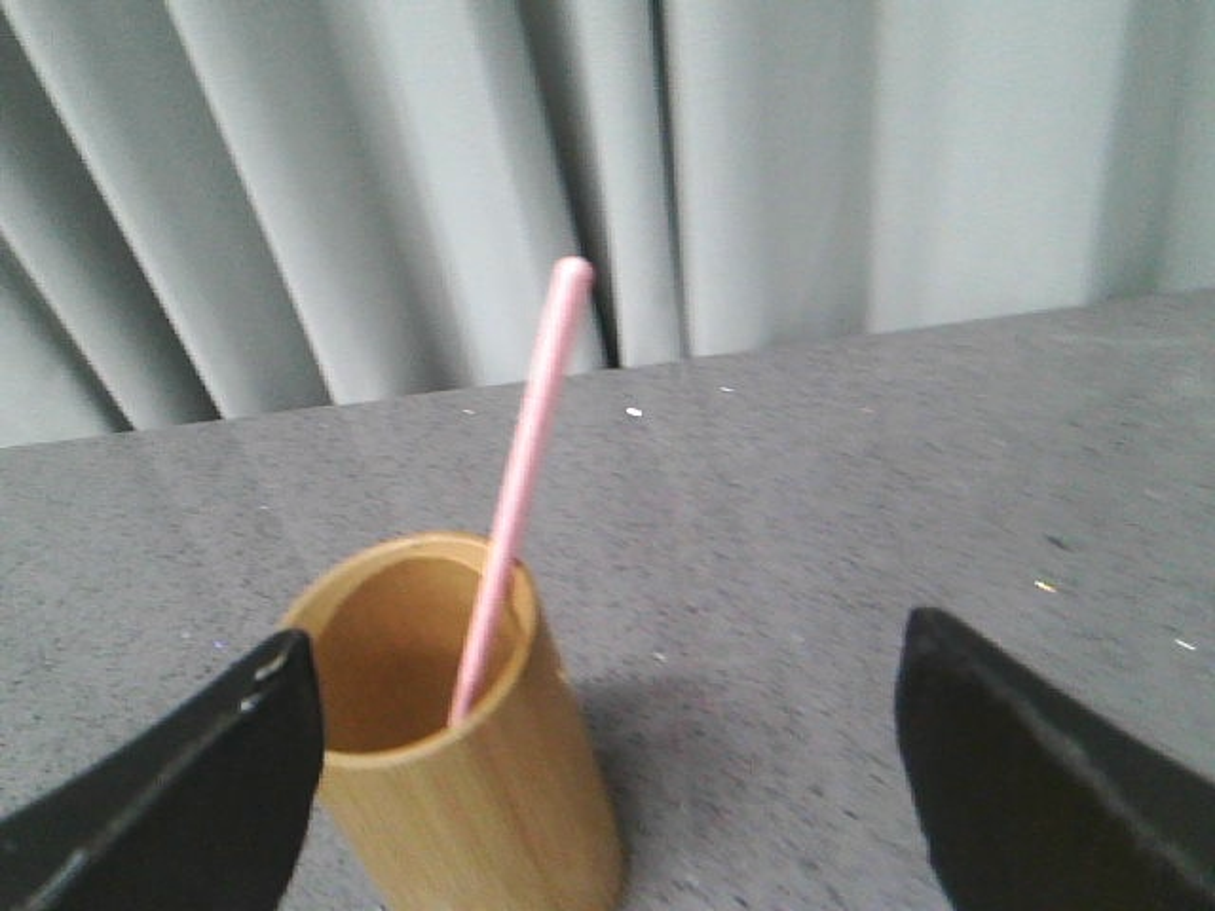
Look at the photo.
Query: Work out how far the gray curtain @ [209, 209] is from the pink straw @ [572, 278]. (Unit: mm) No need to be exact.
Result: about 424 mm
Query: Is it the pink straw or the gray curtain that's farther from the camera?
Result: the gray curtain
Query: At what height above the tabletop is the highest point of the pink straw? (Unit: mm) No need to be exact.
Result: about 211 mm
